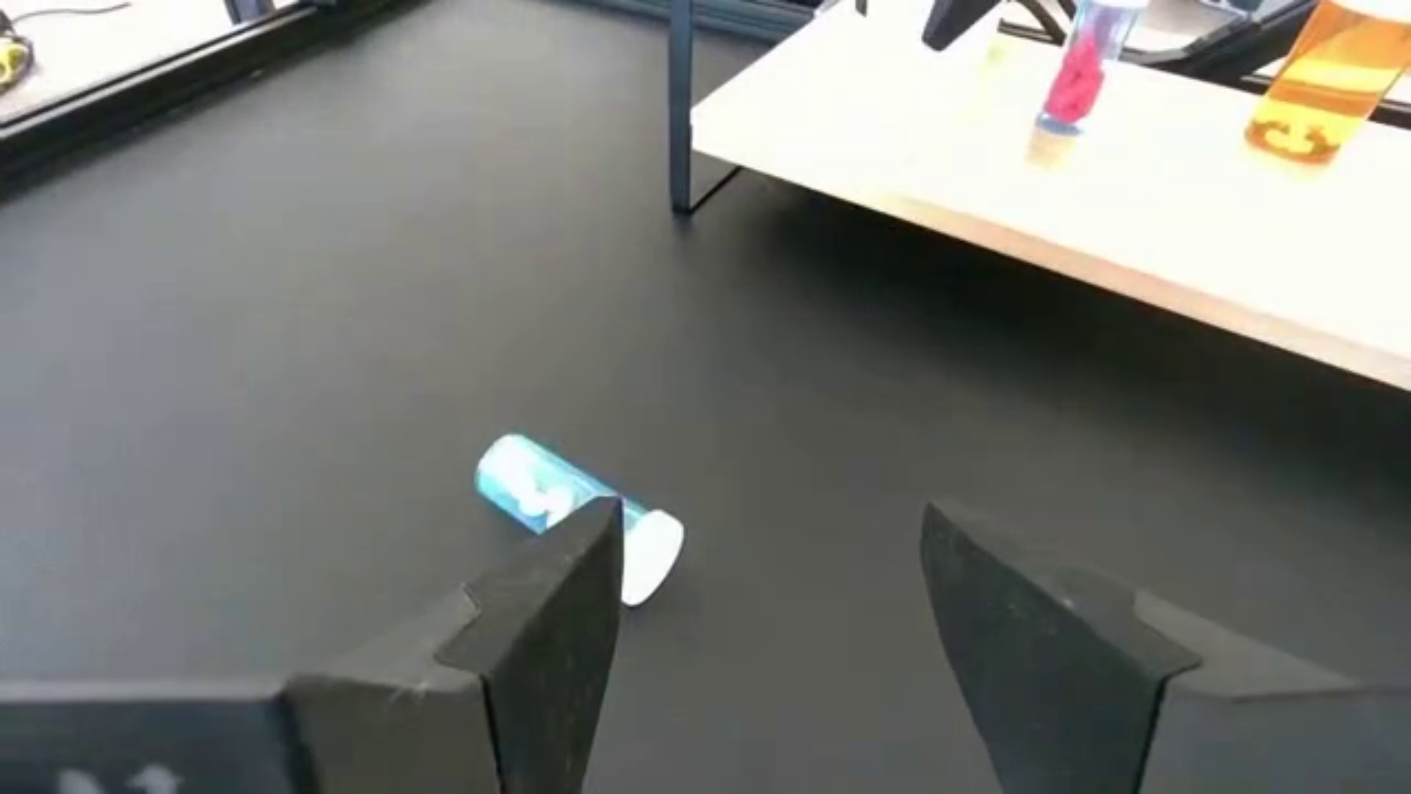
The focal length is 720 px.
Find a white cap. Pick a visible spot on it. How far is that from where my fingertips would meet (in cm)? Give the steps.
Where the fingertips would meet: pixel (777, 528), depth ≈ 11.0 cm
White cap: pixel (653, 539), depth ≈ 19.8 cm
Ahead = object depth − fingertip depth = 19.8 − 11.0 = 8.8 cm
Right of the fingertips ≈ -2.6 cm
Down from the fingertips ≈ 1.8 cm
Distance = √(ahead² + right² + down²) = √(8.8² + (-2.6)² + 1.8²) = 9.4 cm
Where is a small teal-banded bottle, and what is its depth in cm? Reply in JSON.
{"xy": [536, 486], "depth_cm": 21.0}
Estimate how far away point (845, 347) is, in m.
0.29
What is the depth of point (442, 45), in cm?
45.5
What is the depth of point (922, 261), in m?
0.33
